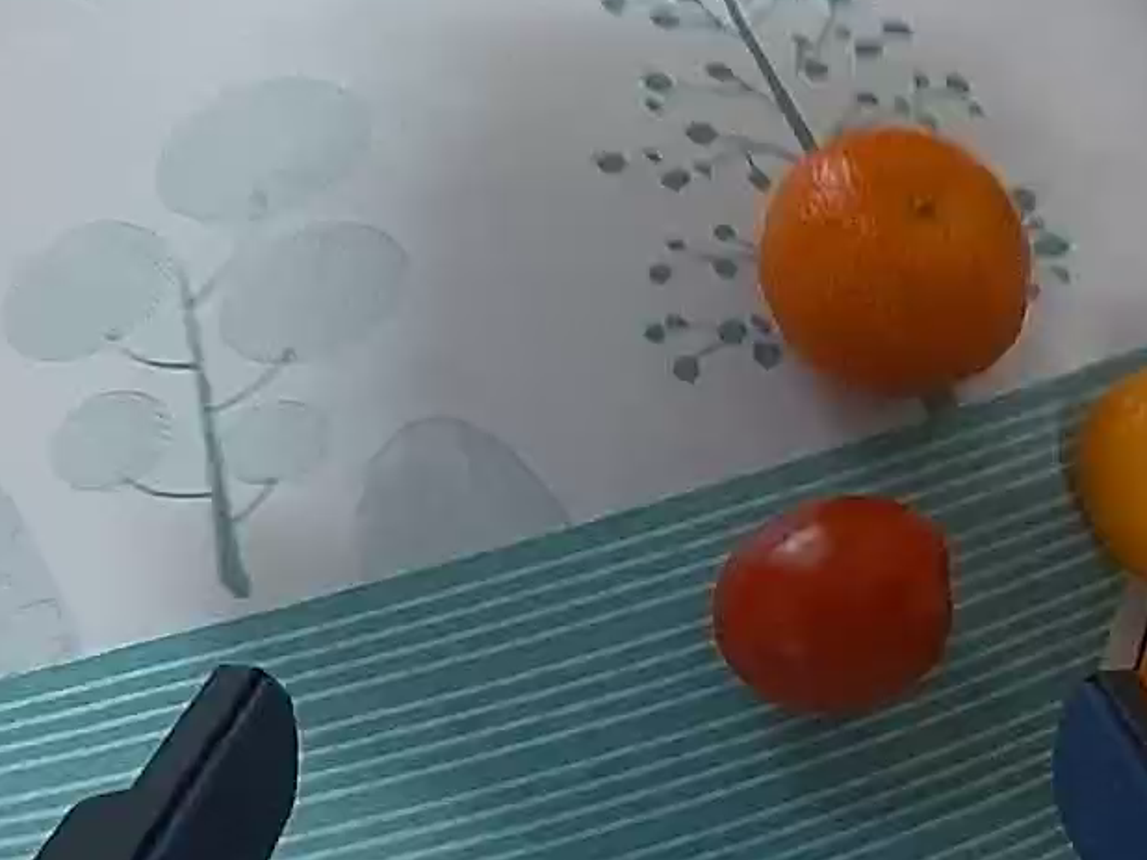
Tell me how wide the red tomato is. Give it in meters. -> 0.036
So how far away from us is the red tomato in this picture? Give it in meters. -> 0.162
